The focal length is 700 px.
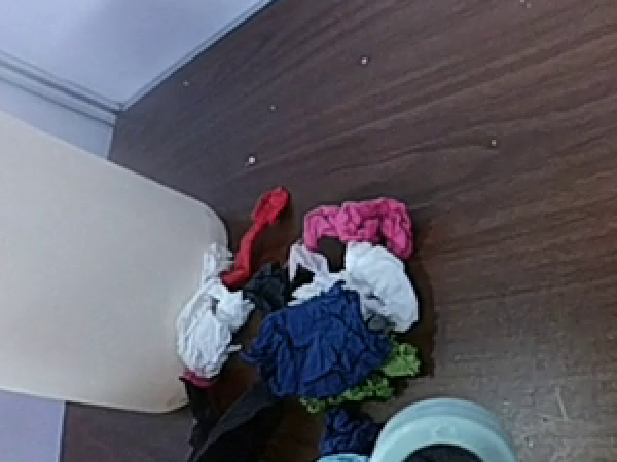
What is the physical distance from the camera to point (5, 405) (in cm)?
79.0

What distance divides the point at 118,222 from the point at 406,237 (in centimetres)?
22.0

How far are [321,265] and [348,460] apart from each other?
0.400 feet

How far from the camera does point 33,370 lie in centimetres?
47.0

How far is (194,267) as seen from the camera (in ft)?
1.763

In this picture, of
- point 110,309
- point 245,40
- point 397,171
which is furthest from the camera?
point 245,40

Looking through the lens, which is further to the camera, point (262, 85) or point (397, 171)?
point (262, 85)

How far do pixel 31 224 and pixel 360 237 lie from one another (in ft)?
0.738

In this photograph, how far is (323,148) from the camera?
1.653ft

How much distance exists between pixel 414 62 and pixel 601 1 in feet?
0.472

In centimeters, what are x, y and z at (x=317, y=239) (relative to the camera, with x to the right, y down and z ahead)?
(0.6, 0.5, 43.2)

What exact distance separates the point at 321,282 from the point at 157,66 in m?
0.511

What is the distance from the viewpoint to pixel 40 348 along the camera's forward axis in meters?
0.462

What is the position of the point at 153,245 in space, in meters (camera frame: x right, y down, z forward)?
(-0.116, 0.012, 0.516)

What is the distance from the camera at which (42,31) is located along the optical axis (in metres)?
0.788

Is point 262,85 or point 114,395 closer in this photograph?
point 114,395

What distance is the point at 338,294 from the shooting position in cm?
38.8

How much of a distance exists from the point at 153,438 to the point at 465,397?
34.2cm

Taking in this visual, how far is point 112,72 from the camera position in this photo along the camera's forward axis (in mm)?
857

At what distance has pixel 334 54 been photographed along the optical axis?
533 mm

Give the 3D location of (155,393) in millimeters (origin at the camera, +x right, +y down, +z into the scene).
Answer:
(-121, 126, 529)

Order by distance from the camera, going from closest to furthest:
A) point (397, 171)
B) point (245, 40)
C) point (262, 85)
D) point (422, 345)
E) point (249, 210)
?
1. point (422, 345)
2. point (397, 171)
3. point (249, 210)
4. point (262, 85)
5. point (245, 40)

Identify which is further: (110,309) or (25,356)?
(110,309)
